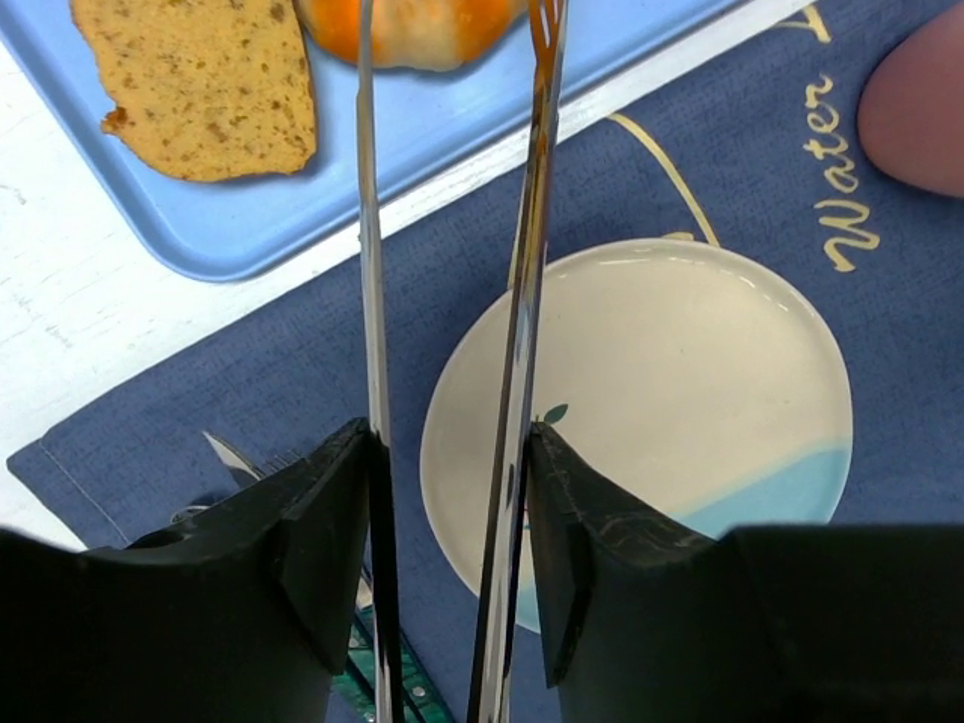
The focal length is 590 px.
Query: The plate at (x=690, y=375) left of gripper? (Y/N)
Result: N
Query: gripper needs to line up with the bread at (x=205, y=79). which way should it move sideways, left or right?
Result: Left
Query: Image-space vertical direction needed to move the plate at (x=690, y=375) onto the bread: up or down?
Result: Up
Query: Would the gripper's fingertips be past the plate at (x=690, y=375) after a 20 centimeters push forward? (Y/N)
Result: Y
